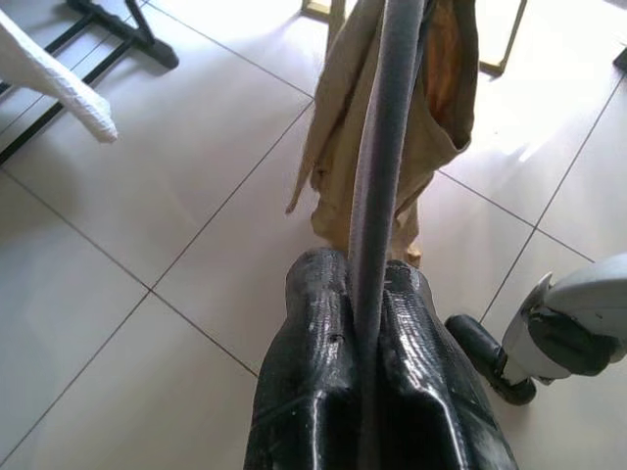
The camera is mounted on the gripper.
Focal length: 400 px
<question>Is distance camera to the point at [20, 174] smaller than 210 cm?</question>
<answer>Yep</answer>
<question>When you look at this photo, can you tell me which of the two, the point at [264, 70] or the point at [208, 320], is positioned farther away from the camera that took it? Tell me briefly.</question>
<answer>The point at [264, 70] is further away.</answer>
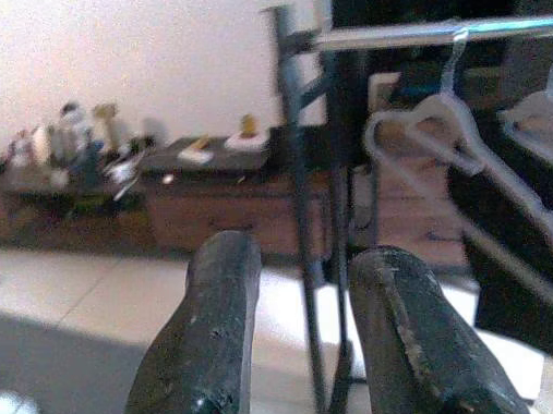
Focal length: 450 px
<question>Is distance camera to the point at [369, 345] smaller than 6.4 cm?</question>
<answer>Nope</answer>
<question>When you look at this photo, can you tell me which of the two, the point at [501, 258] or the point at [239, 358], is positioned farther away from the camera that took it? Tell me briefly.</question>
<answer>The point at [501, 258] is further away.</answer>
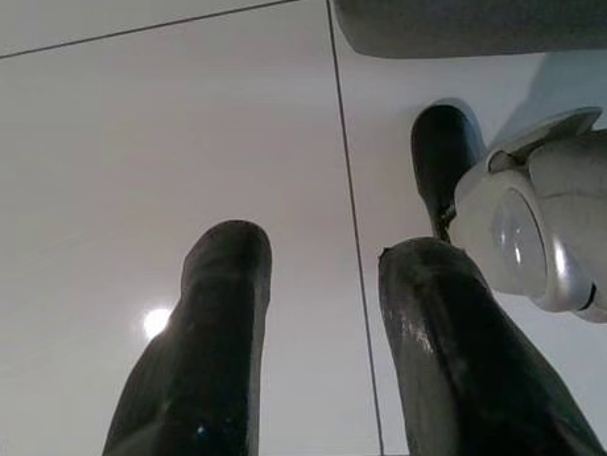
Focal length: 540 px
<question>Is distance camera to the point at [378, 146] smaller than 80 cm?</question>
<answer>Yep</answer>
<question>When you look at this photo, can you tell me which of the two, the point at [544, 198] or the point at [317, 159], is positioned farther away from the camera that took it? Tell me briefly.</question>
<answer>The point at [317, 159] is further away.</answer>
